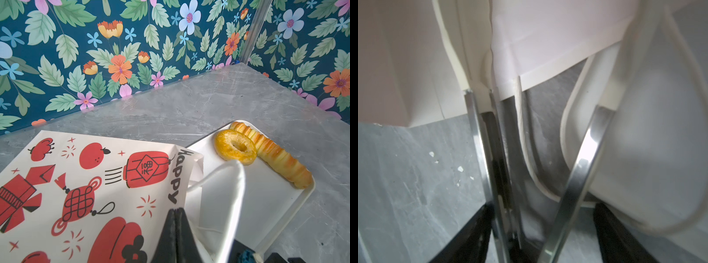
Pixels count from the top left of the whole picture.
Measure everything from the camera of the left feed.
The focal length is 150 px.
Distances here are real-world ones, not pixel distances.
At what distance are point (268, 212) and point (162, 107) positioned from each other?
360 millimetres

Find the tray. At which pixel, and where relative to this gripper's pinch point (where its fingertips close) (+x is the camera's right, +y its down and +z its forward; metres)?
(271, 205), offset (0.193, 0.086, 0.195)

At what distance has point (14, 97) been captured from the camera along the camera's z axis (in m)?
0.358

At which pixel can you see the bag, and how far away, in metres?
[103,182], 0.170 metres

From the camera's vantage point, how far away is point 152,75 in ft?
1.721

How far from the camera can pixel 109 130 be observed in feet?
1.293

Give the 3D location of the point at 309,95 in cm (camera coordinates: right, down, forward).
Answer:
(53.2, -13.5, 57.1)

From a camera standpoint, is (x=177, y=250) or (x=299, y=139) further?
(x=299, y=139)

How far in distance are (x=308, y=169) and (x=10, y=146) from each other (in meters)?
0.712

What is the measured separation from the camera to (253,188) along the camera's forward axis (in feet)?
1.012

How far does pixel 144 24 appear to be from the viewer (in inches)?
16.35

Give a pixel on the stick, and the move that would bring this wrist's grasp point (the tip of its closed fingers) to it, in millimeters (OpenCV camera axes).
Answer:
[275, 154], offset (232, -1, 240)

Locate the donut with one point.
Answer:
(236, 146)

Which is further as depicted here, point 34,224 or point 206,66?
point 206,66

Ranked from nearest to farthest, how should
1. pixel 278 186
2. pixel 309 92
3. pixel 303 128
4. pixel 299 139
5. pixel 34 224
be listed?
pixel 34 224, pixel 278 186, pixel 299 139, pixel 303 128, pixel 309 92

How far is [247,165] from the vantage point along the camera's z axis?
13.49 inches

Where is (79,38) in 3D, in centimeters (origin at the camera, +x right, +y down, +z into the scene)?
(-23.0, -21.1, 35.9)

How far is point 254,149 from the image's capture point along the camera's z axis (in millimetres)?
336

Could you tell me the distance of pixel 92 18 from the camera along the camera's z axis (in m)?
0.352

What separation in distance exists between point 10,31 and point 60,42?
79mm

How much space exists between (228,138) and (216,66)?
1.451 feet
